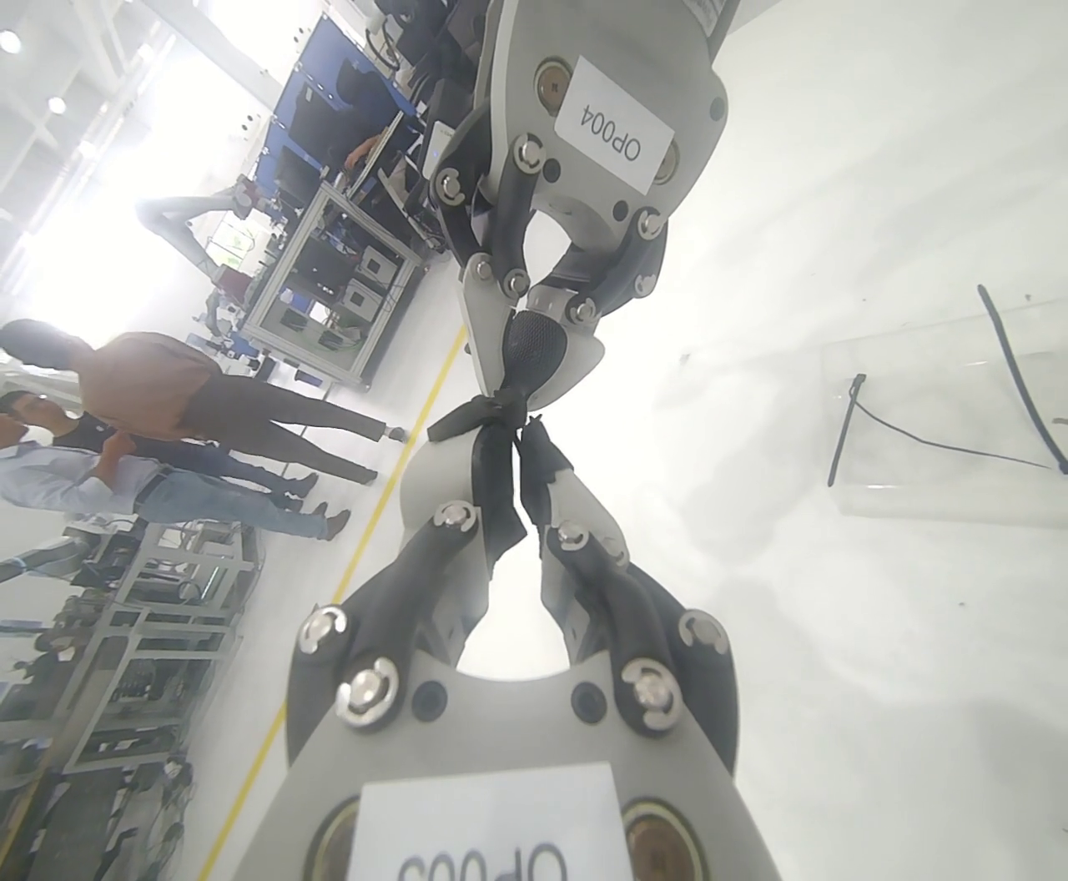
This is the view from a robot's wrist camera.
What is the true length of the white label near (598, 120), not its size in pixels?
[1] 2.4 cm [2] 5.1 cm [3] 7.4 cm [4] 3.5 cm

[4]

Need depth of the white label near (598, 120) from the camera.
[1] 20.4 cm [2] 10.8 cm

[2]

